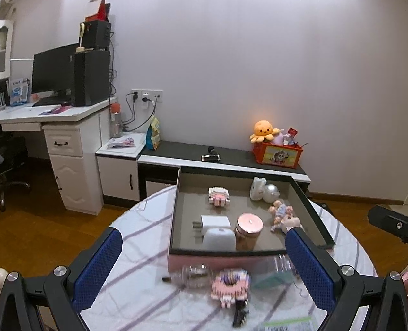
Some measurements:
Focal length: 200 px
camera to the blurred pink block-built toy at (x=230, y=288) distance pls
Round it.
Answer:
~22 centimetres
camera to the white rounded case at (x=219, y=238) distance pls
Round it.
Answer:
~27 centimetres
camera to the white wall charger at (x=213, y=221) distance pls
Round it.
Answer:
~33 centimetres
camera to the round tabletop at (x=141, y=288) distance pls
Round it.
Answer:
~23 centimetres
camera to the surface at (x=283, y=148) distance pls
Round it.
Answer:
~129 centimetres
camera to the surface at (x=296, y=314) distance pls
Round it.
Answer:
~20 centimetres
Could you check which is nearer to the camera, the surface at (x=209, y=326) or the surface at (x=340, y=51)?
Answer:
the surface at (x=209, y=326)
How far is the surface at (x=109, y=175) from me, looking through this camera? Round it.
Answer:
~122 centimetres
